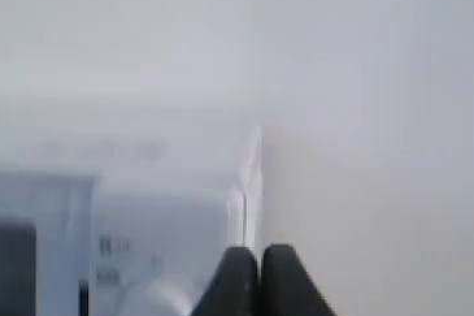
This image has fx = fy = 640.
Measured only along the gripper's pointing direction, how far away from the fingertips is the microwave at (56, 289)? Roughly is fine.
19 cm forward.

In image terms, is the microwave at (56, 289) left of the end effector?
Yes

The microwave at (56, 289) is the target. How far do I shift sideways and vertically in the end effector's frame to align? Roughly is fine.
11 cm left, 13 cm down.

